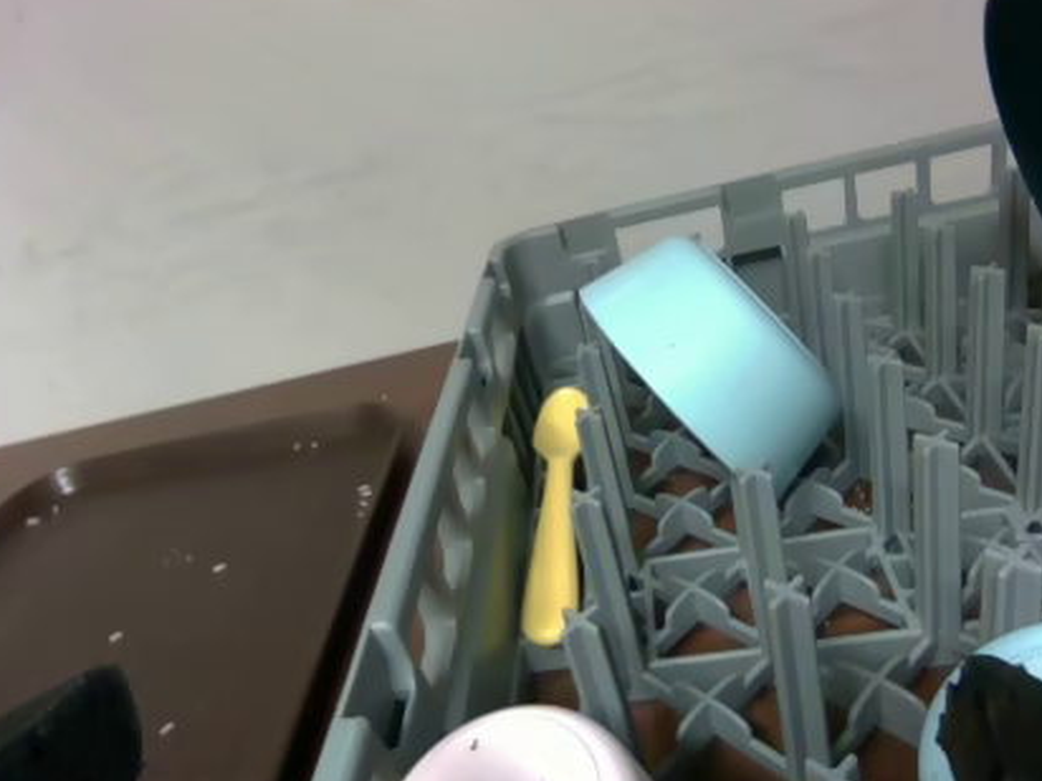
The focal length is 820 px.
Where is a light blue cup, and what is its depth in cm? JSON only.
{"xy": [699, 337], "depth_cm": 30.2}
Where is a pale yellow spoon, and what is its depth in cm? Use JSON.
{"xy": [552, 567], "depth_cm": 33.6}
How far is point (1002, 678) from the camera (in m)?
0.09
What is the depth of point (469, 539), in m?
0.30
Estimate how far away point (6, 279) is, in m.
0.62
